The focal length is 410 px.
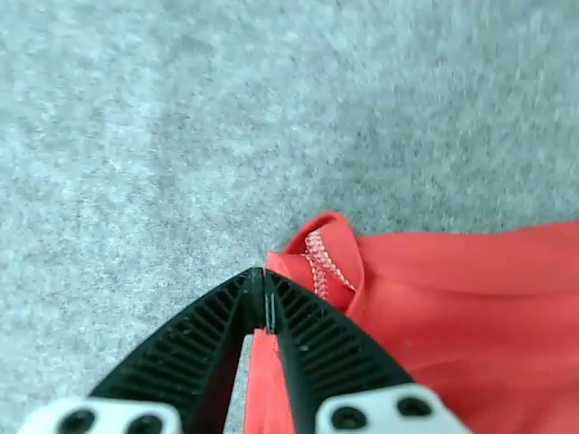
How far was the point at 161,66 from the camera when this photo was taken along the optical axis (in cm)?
16.3

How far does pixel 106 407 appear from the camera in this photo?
0.073 meters

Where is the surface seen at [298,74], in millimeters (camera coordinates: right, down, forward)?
(8, -54, 163)

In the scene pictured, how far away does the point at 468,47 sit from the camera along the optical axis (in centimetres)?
16.1

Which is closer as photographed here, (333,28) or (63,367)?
(333,28)

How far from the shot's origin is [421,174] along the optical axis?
17.0 centimetres

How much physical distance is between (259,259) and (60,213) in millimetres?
86

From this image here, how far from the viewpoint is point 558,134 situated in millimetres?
167

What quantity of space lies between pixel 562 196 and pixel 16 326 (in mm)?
243

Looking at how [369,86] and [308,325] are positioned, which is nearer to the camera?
[308,325]

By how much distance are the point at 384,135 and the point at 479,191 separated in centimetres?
4.6

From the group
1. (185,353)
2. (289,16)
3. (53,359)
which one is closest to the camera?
(185,353)

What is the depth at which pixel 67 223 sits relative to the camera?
0.176 meters

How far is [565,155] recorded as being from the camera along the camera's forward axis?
0.168 metres

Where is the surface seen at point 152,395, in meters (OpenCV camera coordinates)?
(-0.024, 0.035, 0.080)

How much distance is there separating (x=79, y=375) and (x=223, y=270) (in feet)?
0.276

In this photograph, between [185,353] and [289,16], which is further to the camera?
[289,16]

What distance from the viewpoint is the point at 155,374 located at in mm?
86

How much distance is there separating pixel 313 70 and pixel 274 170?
4.2cm

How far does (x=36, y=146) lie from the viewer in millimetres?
170

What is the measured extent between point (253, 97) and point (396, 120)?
0.191ft

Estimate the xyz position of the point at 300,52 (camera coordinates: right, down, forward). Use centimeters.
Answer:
(0.9, -6.2, 16.1)

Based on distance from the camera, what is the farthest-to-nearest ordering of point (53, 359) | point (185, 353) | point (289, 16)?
point (53, 359)
point (289, 16)
point (185, 353)
